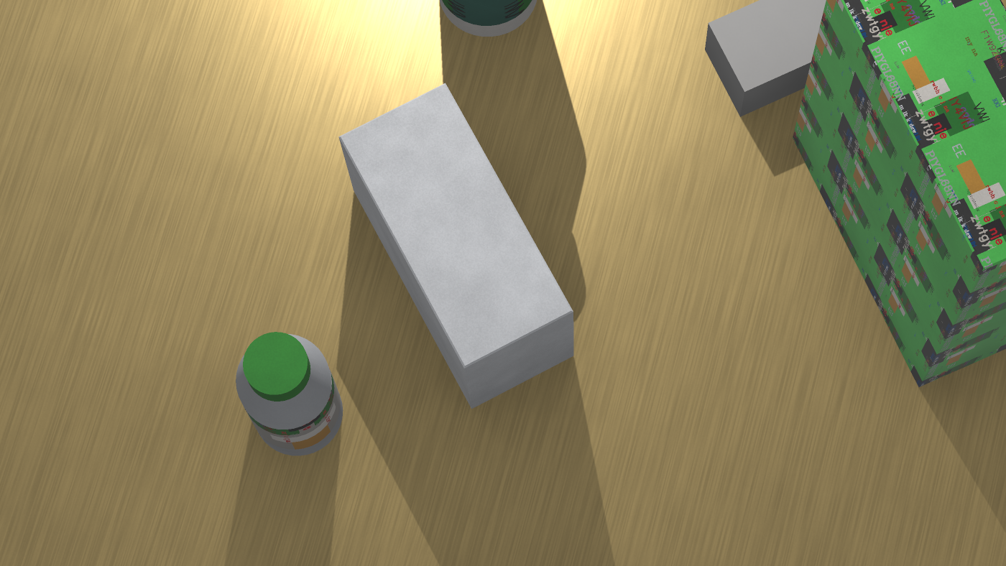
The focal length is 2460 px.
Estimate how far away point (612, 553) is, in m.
1.202
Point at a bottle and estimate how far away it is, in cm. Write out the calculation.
Location: (289, 393)
Endpoints: (248, 413), (331, 372)
Span in pixels = √((331 − 248)² + (413 − 372)²) = 93 px
True span ≈ 4.3 cm
Distance = focal length × true span / span in pixels = 2460 × 4.3 / 93 = 113.7 cm
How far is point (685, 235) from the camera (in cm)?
124.7
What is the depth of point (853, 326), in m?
1.231
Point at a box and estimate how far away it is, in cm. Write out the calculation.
Location: (459, 246)
Endpoints: (388, 112), (531, 377)
Span in pixels = √((531 − 388)² + (377 − 112)²) = 301 px
True span ≈ 14.9 cm
Distance = focal length × true span / span in pixels = 2460 × 14.9 / 301 = 121.8 cm
